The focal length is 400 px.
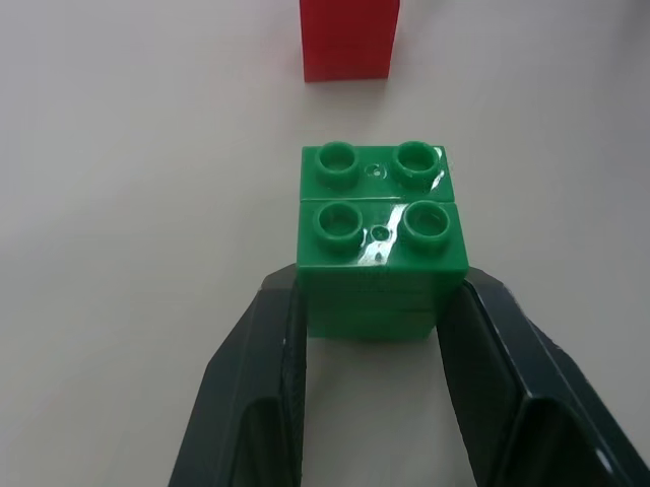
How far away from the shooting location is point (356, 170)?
0.291 feet

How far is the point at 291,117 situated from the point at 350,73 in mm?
30

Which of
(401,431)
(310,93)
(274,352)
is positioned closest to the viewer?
(274,352)

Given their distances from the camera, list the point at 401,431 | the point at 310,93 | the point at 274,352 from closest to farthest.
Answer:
the point at 274,352, the point at 401,431, the point at 310,93

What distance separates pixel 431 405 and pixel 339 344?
26mm

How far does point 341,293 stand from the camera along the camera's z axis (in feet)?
0.28

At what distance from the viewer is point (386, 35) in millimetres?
143

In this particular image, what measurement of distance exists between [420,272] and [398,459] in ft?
0.14

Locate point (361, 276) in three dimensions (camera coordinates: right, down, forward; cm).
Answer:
(0.7, 0.6, 8.0)

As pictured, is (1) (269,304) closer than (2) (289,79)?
Yes

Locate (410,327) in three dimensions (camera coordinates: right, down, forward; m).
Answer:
(0.021, 0.020, 0.097)

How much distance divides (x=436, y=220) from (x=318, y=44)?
98 mm

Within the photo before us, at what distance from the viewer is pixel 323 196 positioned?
0.291 feet

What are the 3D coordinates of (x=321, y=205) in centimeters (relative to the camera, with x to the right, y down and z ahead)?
(-0.1, -0.8, 8.4)

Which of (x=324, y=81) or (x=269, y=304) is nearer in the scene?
(x=269, y=304)

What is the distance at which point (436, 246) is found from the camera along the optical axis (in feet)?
0.25

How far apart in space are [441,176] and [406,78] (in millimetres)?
85

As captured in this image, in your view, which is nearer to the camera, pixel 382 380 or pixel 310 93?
pixel 382 380

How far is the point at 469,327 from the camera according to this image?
0.08m

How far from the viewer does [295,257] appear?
0.372 feet

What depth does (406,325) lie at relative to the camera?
9.7cm

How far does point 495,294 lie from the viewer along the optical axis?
0.08 m

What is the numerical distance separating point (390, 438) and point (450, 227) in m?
0.05
